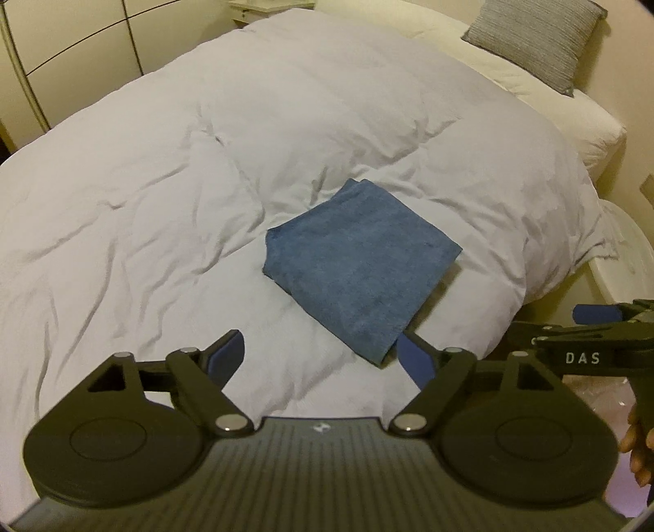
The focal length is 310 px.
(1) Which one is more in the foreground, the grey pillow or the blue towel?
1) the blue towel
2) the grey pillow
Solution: 1
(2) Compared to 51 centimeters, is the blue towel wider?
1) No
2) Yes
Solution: 1
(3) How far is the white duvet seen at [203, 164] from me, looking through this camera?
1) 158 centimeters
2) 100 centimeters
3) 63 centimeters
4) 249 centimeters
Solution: 3
